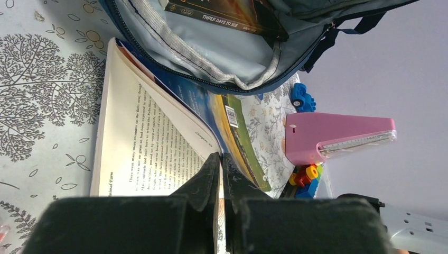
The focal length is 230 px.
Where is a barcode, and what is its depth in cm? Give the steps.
Pixel: (229, 110)
Endpoints: (229, 107), (234, 126)
Span in pixels = sqrt((234 - 229)^2 + (126 - 107)^2) = 20 px
Actual span ≈ 2.9 cm
Depth = focal length * actual span / span in pixels = 230 * 2.9 / 20 = 33.4 cm
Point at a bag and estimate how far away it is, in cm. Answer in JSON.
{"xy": [223, 56], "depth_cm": 21.0}
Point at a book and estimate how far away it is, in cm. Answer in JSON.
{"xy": [244, 15], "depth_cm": 23.4}
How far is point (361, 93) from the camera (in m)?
0.622
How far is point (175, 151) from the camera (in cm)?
24.3
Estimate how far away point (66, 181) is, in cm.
16.4
